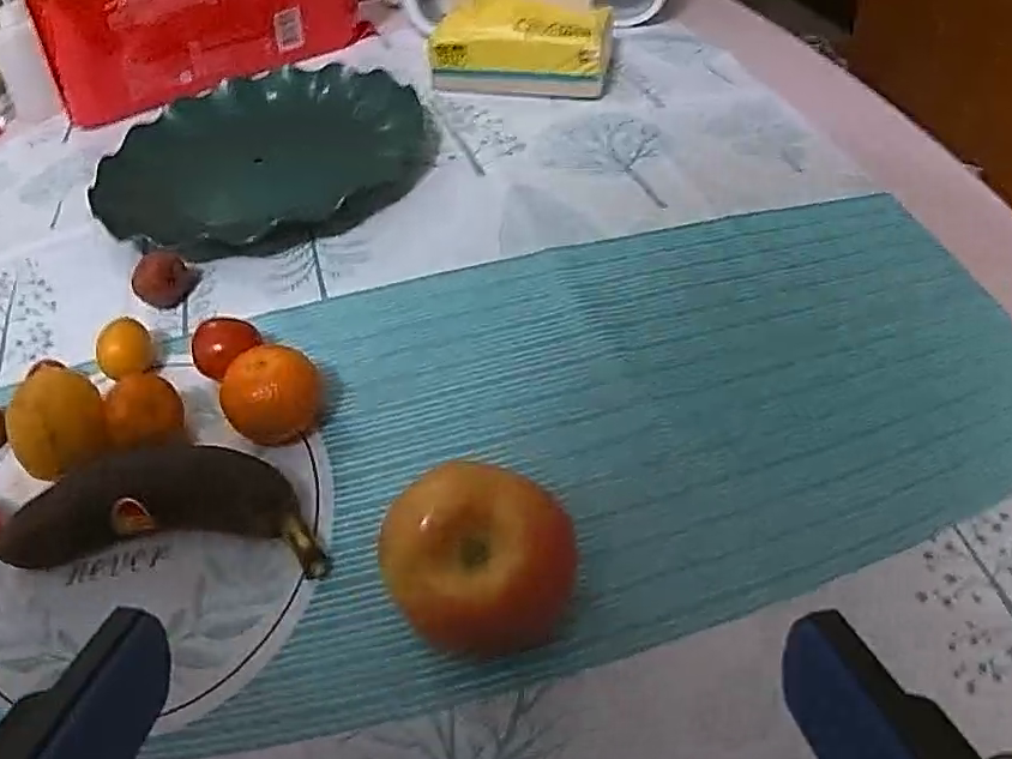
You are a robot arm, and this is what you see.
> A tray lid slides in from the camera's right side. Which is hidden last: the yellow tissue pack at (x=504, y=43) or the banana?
The banana.
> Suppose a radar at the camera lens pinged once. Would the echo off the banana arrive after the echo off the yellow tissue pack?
No.
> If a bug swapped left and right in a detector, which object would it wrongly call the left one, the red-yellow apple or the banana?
The red-yellow apple.
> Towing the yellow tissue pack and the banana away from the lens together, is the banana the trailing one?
Yes.
